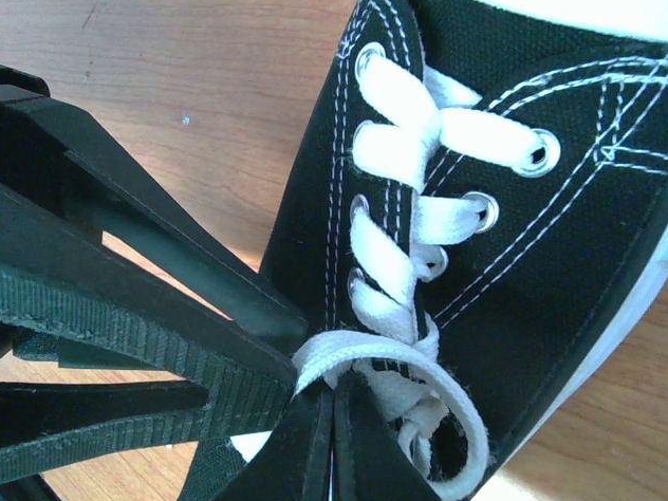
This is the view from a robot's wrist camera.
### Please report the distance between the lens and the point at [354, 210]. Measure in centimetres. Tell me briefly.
I'd estimate 9.5 cm.

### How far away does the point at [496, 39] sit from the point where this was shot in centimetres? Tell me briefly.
8.0 cm.

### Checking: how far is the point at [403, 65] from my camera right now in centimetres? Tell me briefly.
It's about 8.6 cm away.

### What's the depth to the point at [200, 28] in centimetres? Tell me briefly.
Estimated at 18.0 cm.

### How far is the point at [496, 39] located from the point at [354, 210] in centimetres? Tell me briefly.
That's roughly 4.5 cm.

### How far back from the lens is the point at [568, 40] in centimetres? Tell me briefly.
Looks like 7.5 cm.

